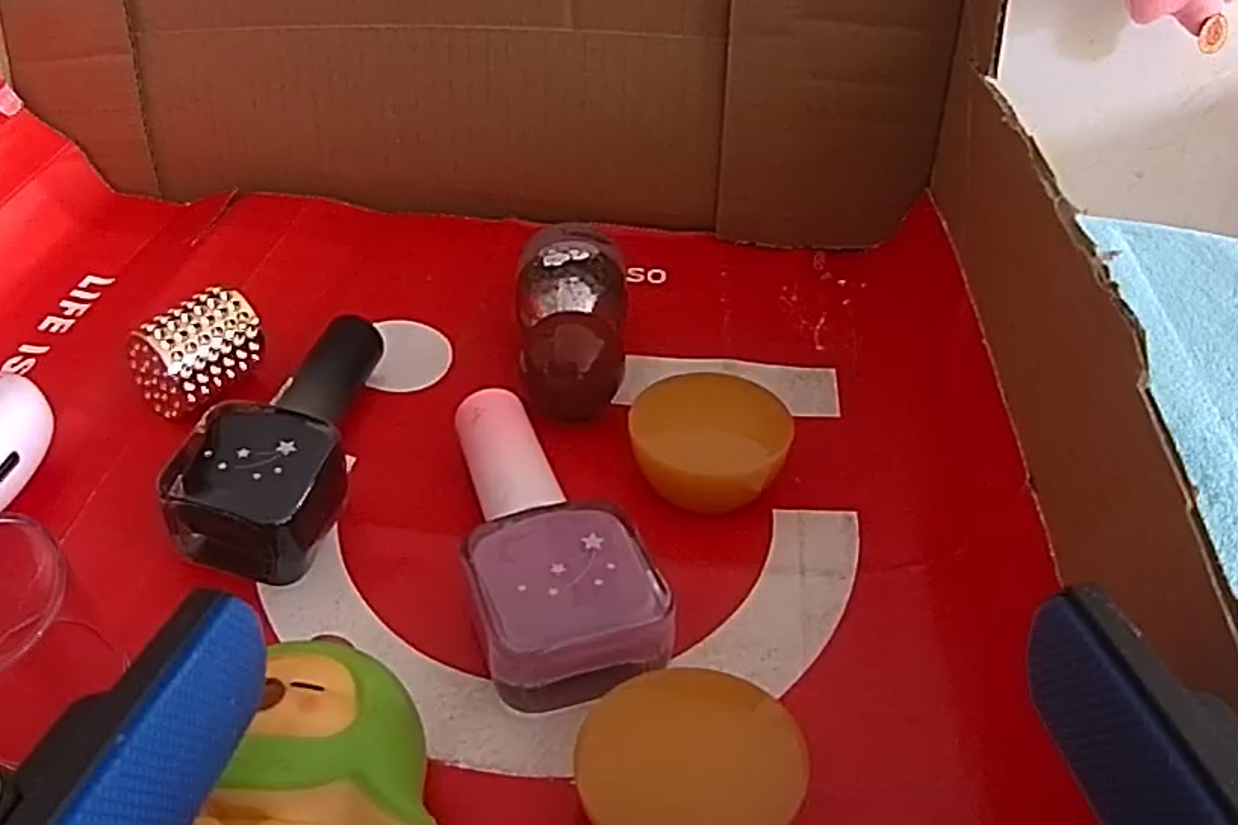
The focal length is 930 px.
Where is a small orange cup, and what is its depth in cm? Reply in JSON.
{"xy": [709, 438], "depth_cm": 20.5}
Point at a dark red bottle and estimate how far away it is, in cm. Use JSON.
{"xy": [572, 324], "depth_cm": 22.8}
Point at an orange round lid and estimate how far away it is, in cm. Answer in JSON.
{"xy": [690, 771], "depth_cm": 13.4}
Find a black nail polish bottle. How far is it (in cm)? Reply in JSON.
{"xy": [270, 460], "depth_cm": 18.1}
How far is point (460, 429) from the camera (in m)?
0.207
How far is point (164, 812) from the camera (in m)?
0.077
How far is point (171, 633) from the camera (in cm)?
9.1
